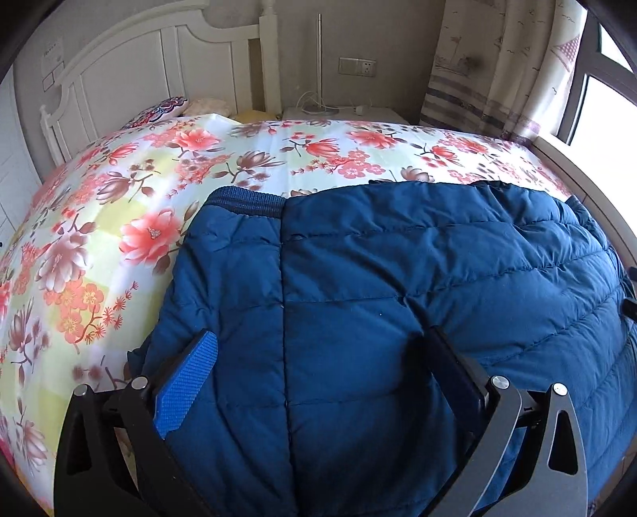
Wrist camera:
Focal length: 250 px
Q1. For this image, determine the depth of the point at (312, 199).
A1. Roughly 17.2cm from the viewpoint.

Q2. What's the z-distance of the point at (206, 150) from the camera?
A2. Somewhere near 32.7cm.

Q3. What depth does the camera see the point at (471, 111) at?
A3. The point at (471, 111) sits about 64.2cm away.

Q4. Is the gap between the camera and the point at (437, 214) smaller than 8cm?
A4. no

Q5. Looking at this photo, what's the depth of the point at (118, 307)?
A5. It's roughly 15.8cm from the lens.

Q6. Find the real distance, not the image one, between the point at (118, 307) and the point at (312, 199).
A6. My estimate is 18.9cm.

